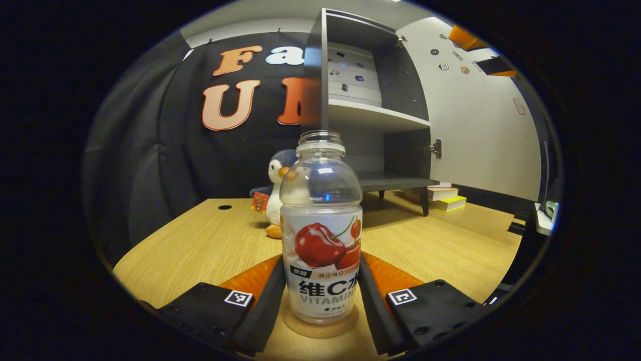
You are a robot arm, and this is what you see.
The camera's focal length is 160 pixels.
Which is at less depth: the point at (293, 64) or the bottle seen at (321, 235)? the bottle seen at (321, 235)
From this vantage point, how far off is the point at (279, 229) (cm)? 35.2 centimeters
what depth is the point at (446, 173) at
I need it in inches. 13.3 inches
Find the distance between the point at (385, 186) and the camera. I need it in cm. 36.5 centimeters
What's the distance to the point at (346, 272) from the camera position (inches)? 3.9 inches
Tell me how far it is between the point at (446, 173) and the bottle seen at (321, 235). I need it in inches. 17.0 inches
